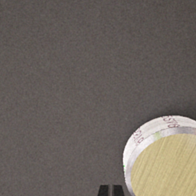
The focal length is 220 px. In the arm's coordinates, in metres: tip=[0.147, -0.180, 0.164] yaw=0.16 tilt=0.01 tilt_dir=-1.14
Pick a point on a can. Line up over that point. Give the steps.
Can: pixel (174, 165)
Going straight down, the gripper lands at: (110, 110)
Offset right in the image ≈ 0.051 m
Offset up in the image ≈ -0.036 m
Image right, in the arm's axes = (cos(yaw), sin(yaw)) = (cos(0.16), sin(0.16)) = (0.987, 0.159)
Image up, in the arm's axes = (-sin(yaw), cos(yaw)) = (-0.159, 0.987)
Move = offset right × image right + offset up × image up = 0.051 × (0.987, 0.159) + (-0.036) × (-0.159, 0.987) = (0.056, -0.027) m
Goal = tip + move = (0.147, -0.180) + (0.056, -0.027) = (0.203, -0.207) m
Distance to move = √(0.056² + (-0.027)²) = 0.062 m
Lined up before the move (within 0.02 m)? 0.062 ≥ 0.02, so no
